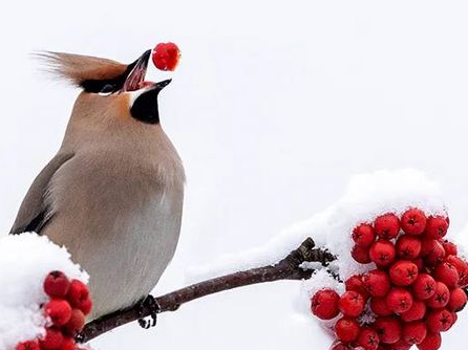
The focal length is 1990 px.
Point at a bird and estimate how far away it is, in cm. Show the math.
Position in the image: (111, 181)
Edge pixels: (103, 58), (115, 309)
Size in pixels = √((115 − 103)² + (309 − 58)²) = 251 px
Actual size ≈ 11.6 cm
Distance = focal length × actual size / size in pixels = 1990 × 11.6 / 251 = 92.0 cm
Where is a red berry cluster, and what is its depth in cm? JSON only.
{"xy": [397, 288], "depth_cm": 72.6}
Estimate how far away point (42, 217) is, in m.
0.927
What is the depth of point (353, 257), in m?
0.741
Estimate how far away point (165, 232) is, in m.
0.907
